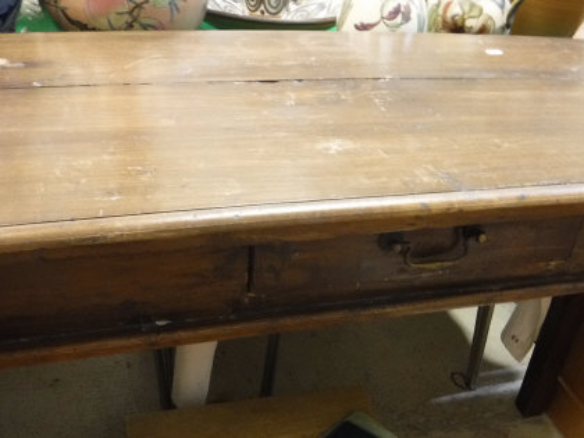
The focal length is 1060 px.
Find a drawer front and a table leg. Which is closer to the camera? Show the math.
Drawer front: pixel (409, 262), depth ≈ 124.8 cm
Table leg: pixel (551, 352), depth ≈ 193.1 cm
Comparison: 124.8 < 193.1
Closer to the camera: drawer front
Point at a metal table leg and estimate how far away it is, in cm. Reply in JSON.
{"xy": [476, 349], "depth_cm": 199.9}
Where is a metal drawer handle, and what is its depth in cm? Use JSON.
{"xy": [434, 259], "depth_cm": 125.9}
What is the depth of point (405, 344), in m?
2.155
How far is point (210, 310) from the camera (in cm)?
121.1
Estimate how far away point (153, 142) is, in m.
1.217
